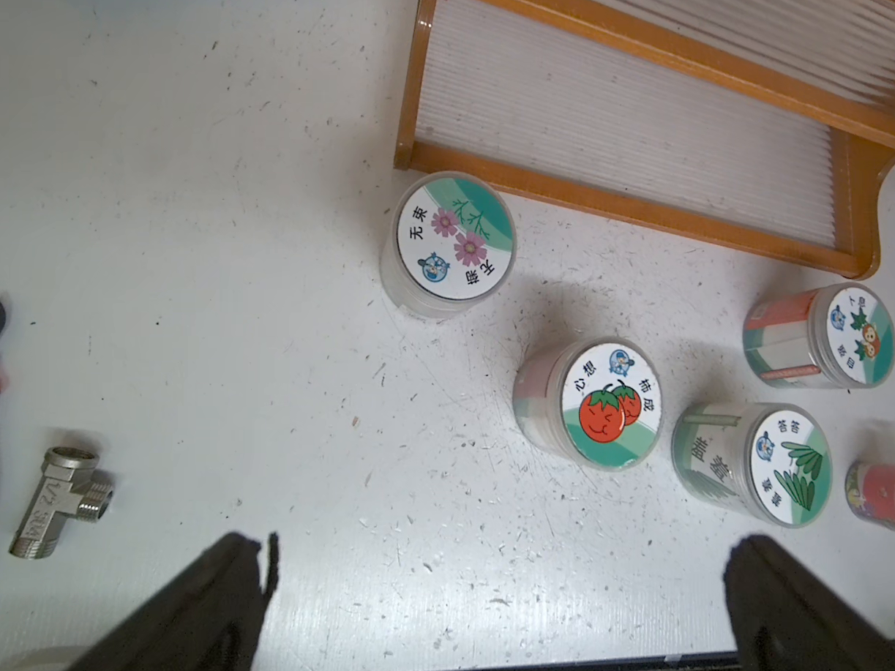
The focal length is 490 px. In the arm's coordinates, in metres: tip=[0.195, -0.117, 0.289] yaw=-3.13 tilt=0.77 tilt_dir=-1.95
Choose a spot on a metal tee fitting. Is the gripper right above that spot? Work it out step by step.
Metal tee fitting: pixel (73, 492)
Spot straight below the gripper: (365, 447)
Error right in the image ≈ -0.164 m
Error up in the image ≈ -0.017 m
Image right, in the arm's axes = (cos(yaw), sin(yaw)) = (cos(-3.13), sin(-3.13)) = (-1.000, -0.012)
Image up, in the arm's axes = (-sin(yaw), cos(yaw)) = (0.012, -1.000)
Move = error right × image right + error up × image up = -0.164 × (-1.000, -0.012) + (-0.017) × (0.012, -1.000) = (0.164, 0.019) m
New position = tip + move = (0.195, -0.117) + (0.164, 0.019) = (0.359, -0.098) m
Length of the move = √(0.164² + 0.019²) = 0.165 m
Lined up (within 0.02 m)? 0.165 ≥ 0.02, so no
